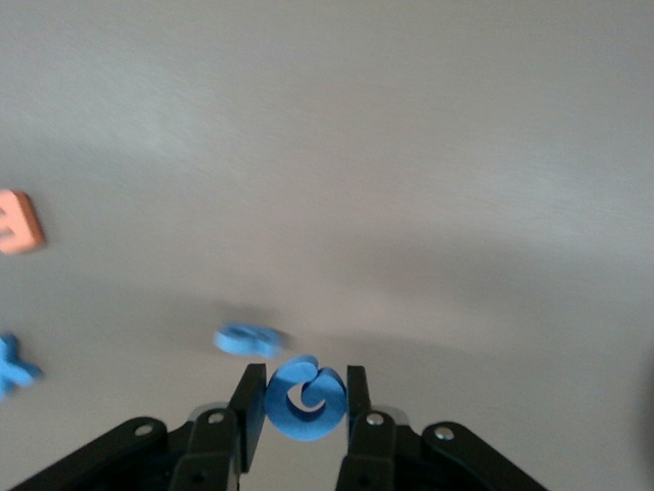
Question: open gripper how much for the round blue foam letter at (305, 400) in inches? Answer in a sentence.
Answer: Side to side, the width of the round blue foam letter at (305, 400) is about 1.2 in.

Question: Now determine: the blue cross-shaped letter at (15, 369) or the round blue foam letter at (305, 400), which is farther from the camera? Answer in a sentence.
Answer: Given the blue cross-shaped letter at (15, 369) and the round blue foam letter at (305, 400), the farther one from the lens is the blue cross-shaped letter.

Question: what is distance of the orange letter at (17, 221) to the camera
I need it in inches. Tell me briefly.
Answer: The depth of the orange letter at (17, 221) is 8.2 in.

